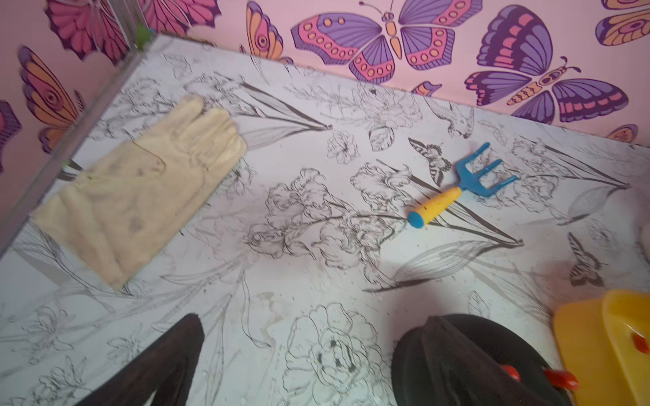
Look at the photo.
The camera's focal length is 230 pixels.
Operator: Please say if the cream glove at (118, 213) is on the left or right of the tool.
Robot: Left
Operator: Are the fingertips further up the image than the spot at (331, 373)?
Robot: Yes
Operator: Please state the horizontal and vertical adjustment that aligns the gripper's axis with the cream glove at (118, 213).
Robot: Left by 226 millimeters; down by 45 millimeters
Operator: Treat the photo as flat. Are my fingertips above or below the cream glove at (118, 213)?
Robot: Below
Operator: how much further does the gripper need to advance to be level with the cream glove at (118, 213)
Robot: 167 millimeters
